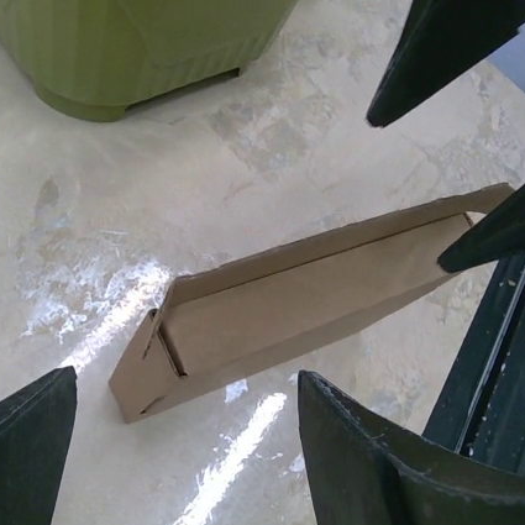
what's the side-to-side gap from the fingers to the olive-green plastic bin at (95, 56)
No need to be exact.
0.06 m left.
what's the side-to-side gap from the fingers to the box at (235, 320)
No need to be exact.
0.02 m right.
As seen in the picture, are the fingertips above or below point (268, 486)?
Above.
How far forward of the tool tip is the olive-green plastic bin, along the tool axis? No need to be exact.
0.24 m.
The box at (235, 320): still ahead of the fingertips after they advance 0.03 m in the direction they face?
Yes.
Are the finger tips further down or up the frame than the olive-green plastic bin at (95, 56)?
Down.
